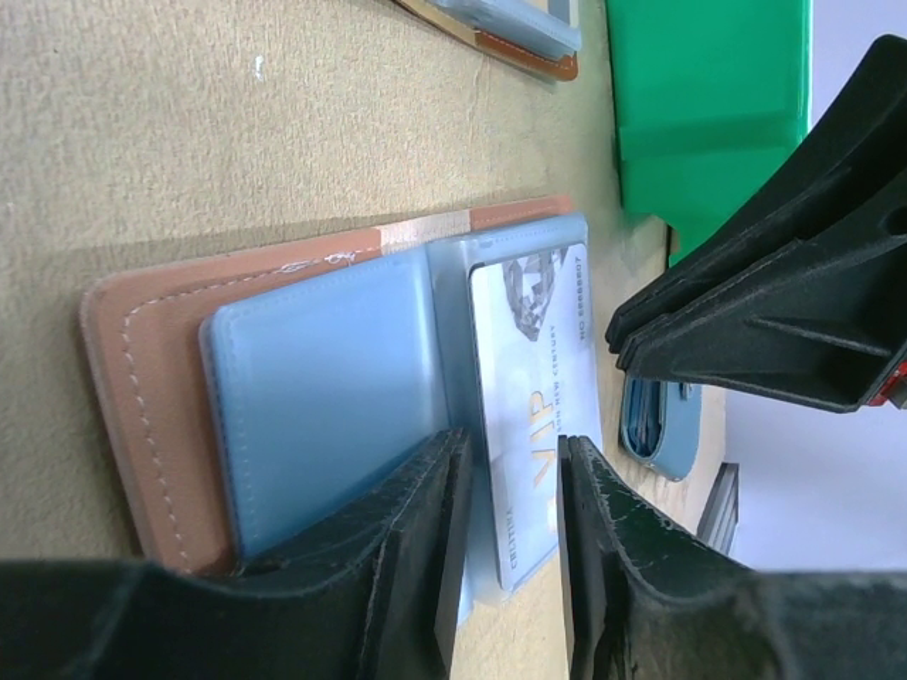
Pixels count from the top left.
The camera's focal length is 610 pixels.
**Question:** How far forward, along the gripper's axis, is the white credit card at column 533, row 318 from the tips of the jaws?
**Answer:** roughly 1.2 in

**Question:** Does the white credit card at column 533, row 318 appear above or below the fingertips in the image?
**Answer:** above

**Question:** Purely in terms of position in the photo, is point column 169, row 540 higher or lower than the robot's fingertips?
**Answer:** lower

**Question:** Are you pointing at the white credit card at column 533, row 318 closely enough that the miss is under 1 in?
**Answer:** yes

